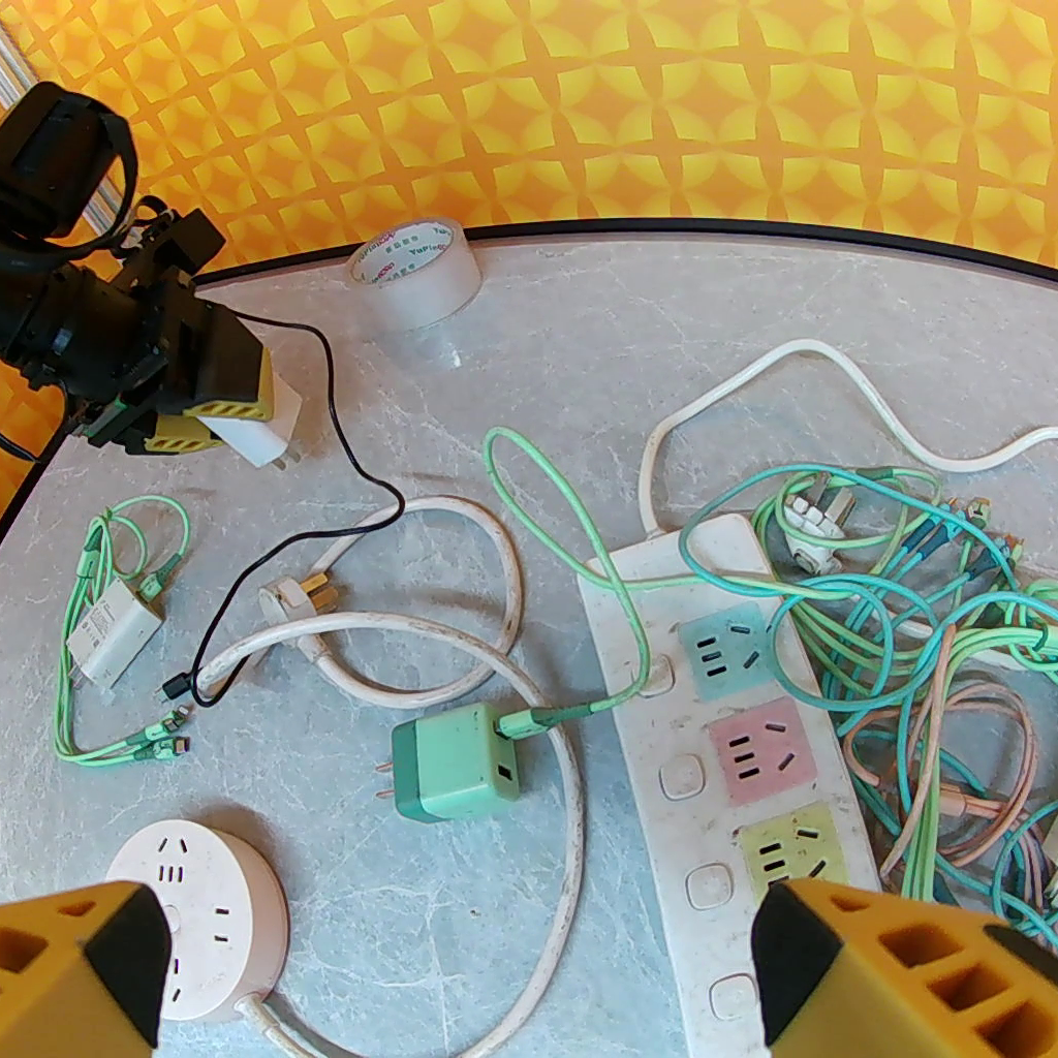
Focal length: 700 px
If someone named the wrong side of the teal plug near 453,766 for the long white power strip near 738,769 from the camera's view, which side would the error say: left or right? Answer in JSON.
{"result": "left"}

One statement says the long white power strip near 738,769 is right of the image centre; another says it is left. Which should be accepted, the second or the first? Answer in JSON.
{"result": "the first"}

